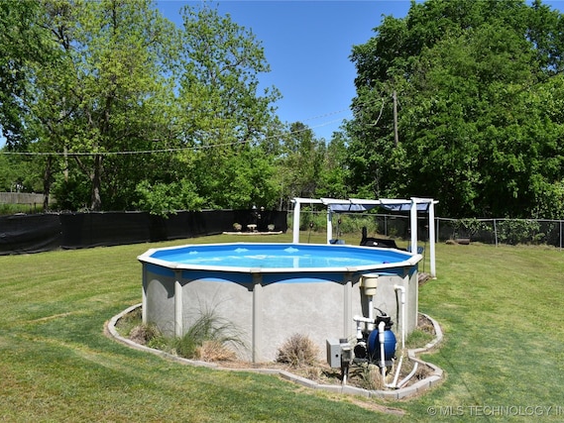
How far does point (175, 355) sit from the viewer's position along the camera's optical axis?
6223 millimetres

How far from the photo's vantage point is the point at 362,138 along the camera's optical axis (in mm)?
33912

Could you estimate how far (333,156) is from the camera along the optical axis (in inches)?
2135

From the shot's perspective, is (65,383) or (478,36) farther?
(478,36)

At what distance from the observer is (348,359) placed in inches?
216

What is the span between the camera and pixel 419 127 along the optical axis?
2662 cm

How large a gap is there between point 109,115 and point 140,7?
29.1 feet

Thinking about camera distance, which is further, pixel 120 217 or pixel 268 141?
pixel 268 141

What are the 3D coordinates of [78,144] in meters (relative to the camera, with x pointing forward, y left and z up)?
(24.01, 10.68, 3.54)

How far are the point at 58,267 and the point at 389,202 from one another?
10.4 meters

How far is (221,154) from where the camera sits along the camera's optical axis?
2913cm

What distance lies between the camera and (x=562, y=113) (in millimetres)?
25452

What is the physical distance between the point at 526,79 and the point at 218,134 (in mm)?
20016

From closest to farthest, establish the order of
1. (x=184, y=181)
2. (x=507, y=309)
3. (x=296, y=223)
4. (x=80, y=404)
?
(x=80, y=404) < (x=507, y=309) < (x=296, y=223) < (x=184, y=181)

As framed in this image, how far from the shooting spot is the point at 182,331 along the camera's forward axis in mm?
6555

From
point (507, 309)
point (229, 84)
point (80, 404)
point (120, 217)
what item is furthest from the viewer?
point (229, 84)

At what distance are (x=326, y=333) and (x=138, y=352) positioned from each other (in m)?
2.64

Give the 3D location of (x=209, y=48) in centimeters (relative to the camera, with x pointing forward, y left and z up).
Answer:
(3948, 629, 1423)

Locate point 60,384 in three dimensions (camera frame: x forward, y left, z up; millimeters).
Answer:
(4989, 2412, -1893)

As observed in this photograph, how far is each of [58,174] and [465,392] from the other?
4204cm

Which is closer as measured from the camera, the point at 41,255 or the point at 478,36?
the point at 41,255

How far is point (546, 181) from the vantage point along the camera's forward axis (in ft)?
80.2

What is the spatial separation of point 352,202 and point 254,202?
19530 millimetres
